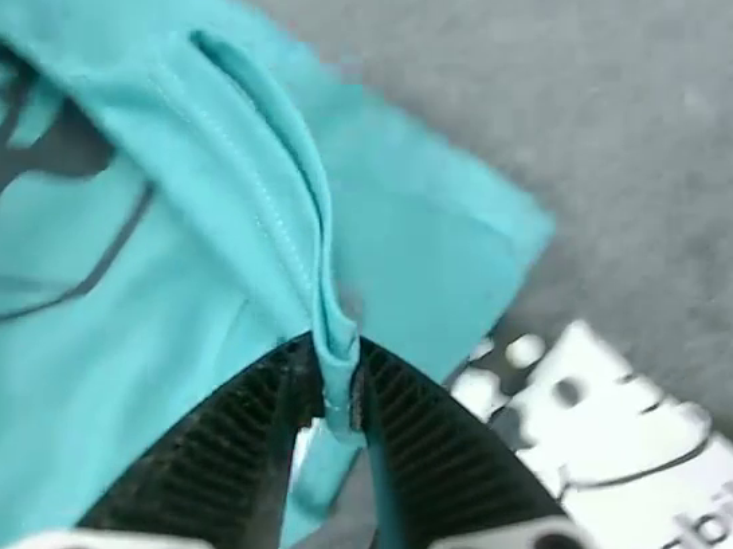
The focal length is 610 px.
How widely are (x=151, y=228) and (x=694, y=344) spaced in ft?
0.703

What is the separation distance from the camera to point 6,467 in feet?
0.665

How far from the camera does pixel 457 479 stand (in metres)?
0.092

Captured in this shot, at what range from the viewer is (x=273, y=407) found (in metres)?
0.111

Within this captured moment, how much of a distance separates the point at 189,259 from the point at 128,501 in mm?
120

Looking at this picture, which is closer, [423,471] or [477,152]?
[423,471]

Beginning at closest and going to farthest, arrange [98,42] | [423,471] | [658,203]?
[423,471], [98,42], [658,203]

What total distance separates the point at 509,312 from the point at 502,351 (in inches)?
0.71

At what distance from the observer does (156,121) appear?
0.589 ft

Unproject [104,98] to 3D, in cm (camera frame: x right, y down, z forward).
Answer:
(-7.7, -5.2, 18.1)

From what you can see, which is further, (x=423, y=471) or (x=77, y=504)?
(x=77, y=504)

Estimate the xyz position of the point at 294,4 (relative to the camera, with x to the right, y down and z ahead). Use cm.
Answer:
(-2.4, -9.2, 20.8)

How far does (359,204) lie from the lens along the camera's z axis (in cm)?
20.2

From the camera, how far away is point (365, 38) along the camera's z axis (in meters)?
0.213

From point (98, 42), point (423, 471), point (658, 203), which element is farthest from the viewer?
point (658, 203)

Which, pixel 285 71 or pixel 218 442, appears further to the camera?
pixel 285 71

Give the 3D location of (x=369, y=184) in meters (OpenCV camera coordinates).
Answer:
(0.001, -0.030, 0.202)

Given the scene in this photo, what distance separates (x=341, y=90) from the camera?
8.07 inches

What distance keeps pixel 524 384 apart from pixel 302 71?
0.444 ft

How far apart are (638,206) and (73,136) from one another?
0.203 metres

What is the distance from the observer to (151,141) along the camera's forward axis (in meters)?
0.181

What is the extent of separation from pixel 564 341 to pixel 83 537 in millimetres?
178

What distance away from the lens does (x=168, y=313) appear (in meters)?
0.200
